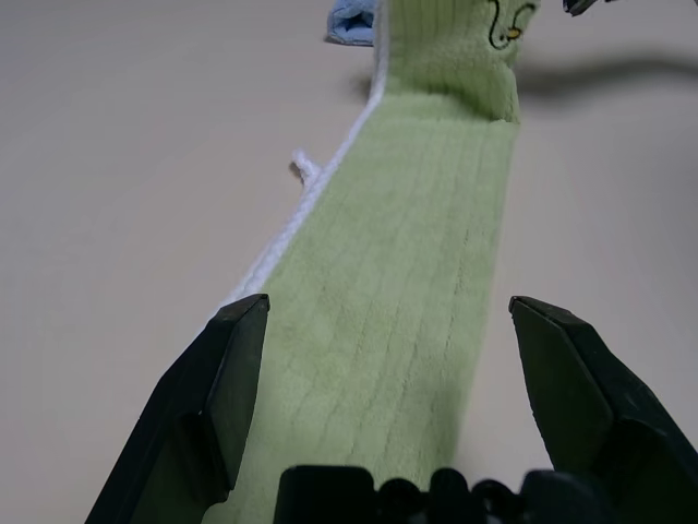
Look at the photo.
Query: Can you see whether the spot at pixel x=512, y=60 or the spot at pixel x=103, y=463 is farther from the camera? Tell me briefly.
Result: The spot at pixel x=512, y=60, I'd say.
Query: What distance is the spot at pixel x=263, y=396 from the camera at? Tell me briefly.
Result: Approximately 19.8 centimeters.
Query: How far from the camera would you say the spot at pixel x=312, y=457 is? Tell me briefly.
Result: Around 17.8 centimeters.
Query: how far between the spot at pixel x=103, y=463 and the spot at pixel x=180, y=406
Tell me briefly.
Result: roughly 14.3 centimeters
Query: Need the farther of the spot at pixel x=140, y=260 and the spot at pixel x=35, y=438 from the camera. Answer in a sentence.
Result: My answer is the spot at pixel x=140, y=260.
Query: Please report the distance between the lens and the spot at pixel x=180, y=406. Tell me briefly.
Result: About 7.6 centimeters from the camera.
